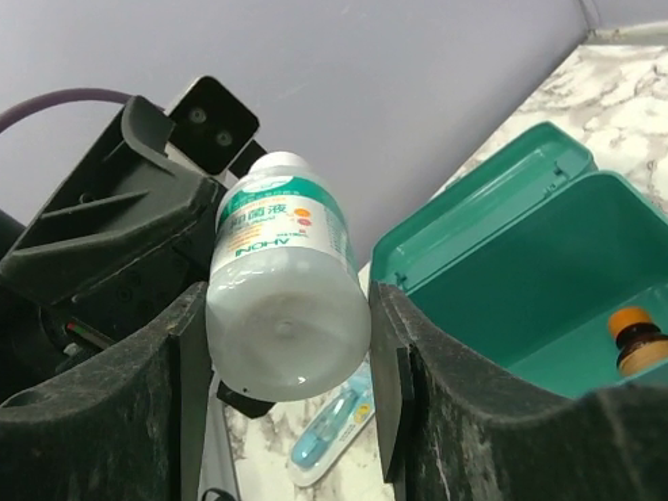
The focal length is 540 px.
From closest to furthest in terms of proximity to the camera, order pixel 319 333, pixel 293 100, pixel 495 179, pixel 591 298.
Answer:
1. pixel 319 333
2. pixel 591 298
3. pixel 495 179
4. pixel 293 100

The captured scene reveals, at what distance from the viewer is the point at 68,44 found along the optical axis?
56.6 cm

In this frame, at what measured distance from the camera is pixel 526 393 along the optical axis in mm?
74

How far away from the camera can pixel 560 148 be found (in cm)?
48.1

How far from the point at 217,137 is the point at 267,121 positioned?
1.303 ft

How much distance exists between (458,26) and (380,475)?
54.9 centimetres

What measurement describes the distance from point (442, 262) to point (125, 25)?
432mm

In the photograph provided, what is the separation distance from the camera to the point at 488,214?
530mm

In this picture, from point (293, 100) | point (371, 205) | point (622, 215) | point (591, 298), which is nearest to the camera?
point (622, 215)

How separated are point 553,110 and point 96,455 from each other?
70.3 centimetres

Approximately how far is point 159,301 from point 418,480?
147mm

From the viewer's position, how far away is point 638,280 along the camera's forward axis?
0.419 m

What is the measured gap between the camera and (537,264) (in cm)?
41.1

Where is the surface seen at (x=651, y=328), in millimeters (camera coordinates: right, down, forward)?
(215, 53, 369)

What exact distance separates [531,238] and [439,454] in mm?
351

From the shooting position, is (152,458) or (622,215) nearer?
(152,458)

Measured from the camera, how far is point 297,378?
0.139m

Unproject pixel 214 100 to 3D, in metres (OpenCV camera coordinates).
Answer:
(-0.062, -0.078, 0.274)

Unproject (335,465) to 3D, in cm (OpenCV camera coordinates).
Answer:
(0.1, 21.5, 54.2)

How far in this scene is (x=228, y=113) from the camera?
278mm

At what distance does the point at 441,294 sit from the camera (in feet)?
1.408

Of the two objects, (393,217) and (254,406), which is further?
(393,217)

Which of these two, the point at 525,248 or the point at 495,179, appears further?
the point at 495,179
